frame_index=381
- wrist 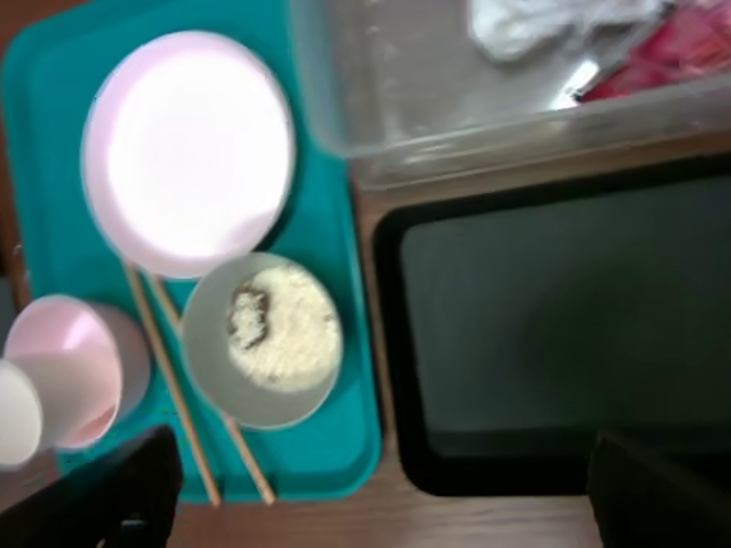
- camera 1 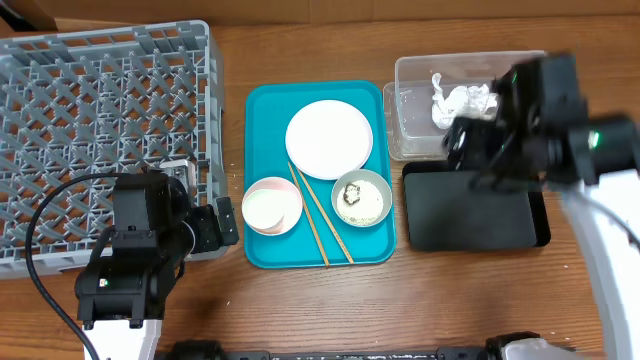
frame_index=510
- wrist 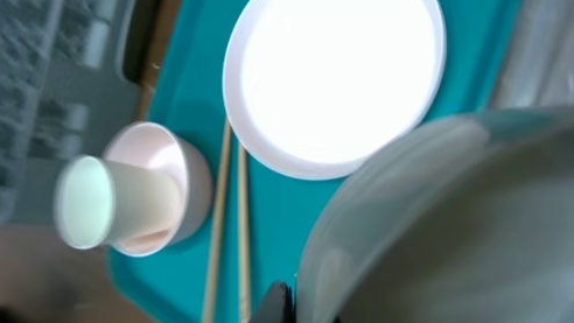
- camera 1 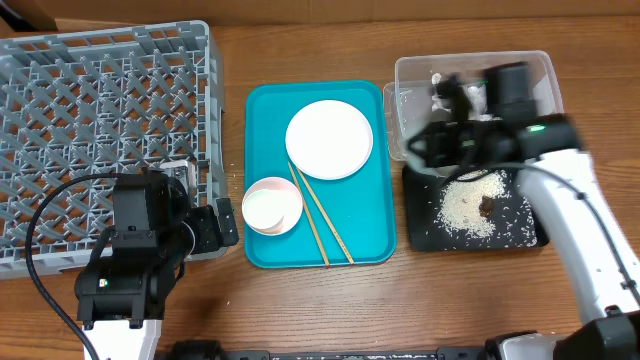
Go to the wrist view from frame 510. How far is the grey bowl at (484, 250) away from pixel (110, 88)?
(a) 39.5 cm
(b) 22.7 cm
a
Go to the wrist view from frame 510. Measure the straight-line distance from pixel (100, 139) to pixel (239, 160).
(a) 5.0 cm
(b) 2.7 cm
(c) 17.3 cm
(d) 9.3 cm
c
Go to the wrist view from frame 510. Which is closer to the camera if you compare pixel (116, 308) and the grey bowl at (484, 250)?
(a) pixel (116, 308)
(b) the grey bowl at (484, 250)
b
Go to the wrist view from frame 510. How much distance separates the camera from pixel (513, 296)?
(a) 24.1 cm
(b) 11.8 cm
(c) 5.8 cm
b
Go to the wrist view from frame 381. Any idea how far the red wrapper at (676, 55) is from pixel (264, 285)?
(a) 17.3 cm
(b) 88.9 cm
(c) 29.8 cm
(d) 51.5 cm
c
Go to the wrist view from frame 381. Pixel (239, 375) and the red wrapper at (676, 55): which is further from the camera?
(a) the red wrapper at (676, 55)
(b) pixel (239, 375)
b
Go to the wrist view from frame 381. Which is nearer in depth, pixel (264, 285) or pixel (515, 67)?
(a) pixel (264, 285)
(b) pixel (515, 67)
b
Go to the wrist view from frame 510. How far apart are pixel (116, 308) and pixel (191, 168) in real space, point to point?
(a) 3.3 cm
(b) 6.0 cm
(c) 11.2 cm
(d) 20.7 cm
d
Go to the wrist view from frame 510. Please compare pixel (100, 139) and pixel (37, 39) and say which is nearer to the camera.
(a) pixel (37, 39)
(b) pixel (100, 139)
b
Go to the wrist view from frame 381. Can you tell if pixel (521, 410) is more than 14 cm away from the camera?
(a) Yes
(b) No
a
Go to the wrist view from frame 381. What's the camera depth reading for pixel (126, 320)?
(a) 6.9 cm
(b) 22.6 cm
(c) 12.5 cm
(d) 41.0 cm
d
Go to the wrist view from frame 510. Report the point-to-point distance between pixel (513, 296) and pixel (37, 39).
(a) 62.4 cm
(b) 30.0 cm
a
